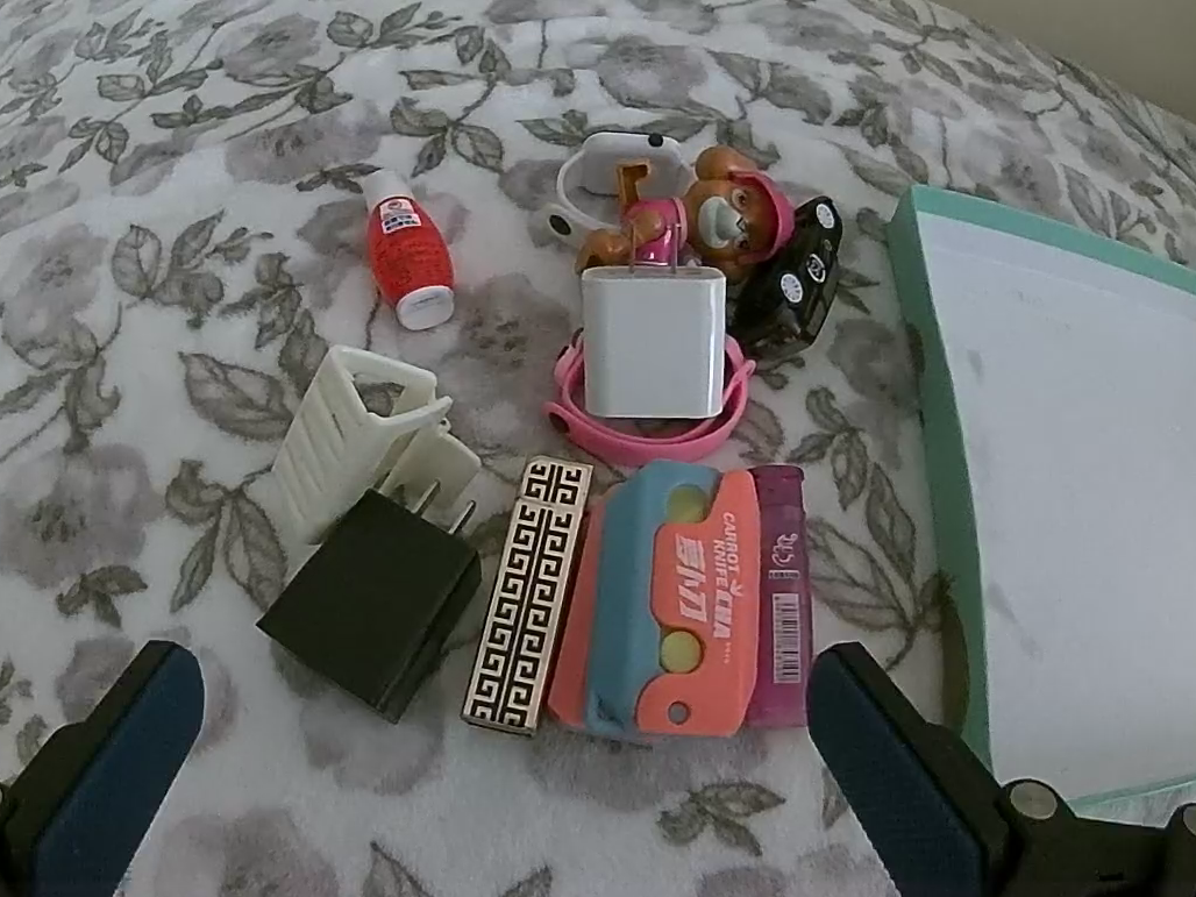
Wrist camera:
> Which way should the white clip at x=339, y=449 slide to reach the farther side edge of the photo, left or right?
Right.
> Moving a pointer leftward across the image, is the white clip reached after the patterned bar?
Yes.
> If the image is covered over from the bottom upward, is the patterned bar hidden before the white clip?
Yes.
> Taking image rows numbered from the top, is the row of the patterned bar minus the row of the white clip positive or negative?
Positive.
